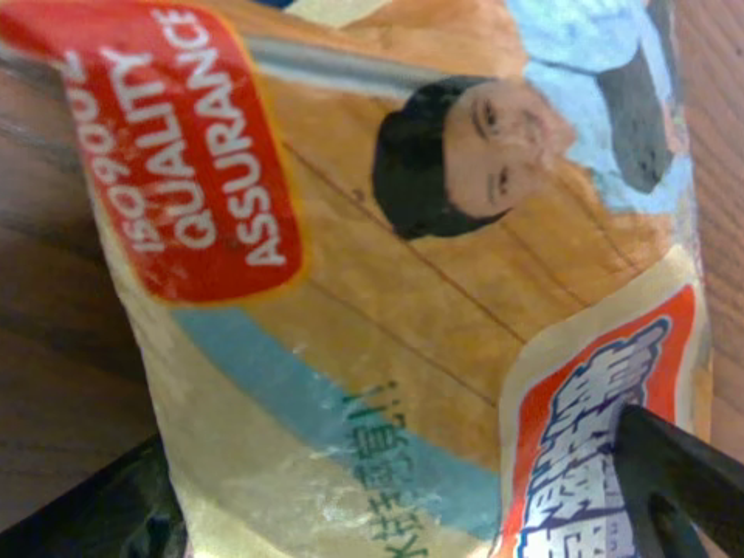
Q: Along the viewing direction, how far away is the packet?
A: about 2.3 inches
Q: What horizontal-and-vertical displacement aligns the gripper with the packet?
A: right 0.0 inches, up 2.3 inches
